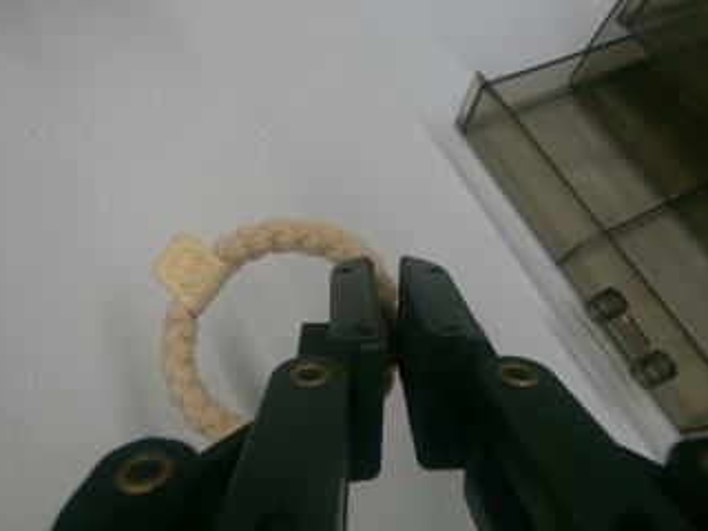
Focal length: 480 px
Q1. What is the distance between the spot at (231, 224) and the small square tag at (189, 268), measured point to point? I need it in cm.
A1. 8.7

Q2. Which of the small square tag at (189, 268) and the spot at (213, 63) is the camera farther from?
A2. spot at (213, 63)

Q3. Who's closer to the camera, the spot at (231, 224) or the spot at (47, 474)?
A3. spot at (47, 474)

